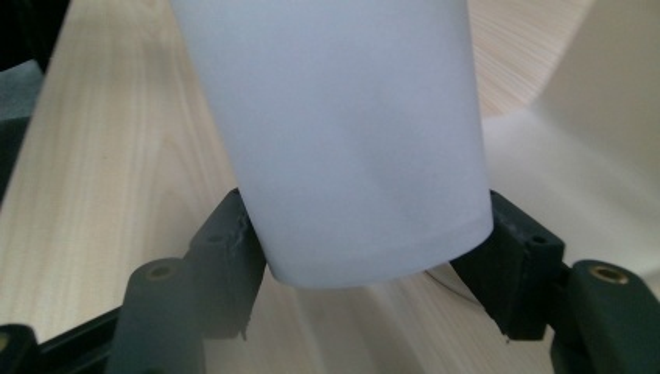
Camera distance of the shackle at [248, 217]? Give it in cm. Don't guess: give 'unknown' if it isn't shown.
unknown
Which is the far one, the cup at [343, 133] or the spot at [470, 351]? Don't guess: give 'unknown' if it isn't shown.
The spot at [470, 351].
